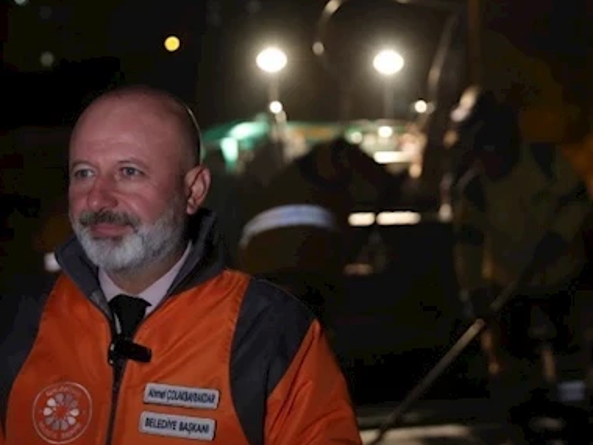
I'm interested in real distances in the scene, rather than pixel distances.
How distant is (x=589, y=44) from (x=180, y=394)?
1035 inches

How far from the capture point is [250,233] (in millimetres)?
7483

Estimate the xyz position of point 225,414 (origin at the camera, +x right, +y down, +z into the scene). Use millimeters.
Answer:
(-128, 347, 2519)

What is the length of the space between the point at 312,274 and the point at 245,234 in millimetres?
424

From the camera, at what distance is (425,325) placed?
14676 mm

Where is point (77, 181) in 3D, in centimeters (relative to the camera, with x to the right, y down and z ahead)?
(-42, -8, 271)

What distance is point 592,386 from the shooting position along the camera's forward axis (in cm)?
1126

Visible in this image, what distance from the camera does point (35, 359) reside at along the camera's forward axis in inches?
103

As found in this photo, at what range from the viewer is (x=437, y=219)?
588 inches

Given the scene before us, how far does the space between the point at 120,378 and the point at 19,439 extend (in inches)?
9.3

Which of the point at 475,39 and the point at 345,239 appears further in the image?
the point at 475,39

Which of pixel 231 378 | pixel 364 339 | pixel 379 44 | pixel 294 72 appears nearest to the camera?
pixel 231 378

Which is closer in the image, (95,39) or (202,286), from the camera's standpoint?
(202,286)

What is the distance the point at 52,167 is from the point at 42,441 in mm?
20504

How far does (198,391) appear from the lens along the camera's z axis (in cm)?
252

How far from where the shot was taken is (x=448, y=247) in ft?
48.8

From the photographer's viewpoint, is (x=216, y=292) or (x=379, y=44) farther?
(x=379, y=44)

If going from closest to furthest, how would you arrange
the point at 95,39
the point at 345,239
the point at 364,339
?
the point at 345,239 < the point at 364,339 < the point at 95,39

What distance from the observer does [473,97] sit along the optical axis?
339 inches

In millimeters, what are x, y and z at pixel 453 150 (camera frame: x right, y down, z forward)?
(1045, -479, 9258)

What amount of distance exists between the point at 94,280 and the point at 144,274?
0.31 feet

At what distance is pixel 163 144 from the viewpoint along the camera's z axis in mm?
2696

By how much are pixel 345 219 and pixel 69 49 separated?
139ft
